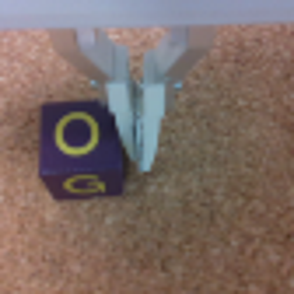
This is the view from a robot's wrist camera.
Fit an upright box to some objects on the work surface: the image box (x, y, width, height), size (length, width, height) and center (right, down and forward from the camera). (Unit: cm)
1. purple letter block: [38, 102, 84, 98], [3.4, 3.3, 4.0], [-2.8, 0.4, 17.2] cm

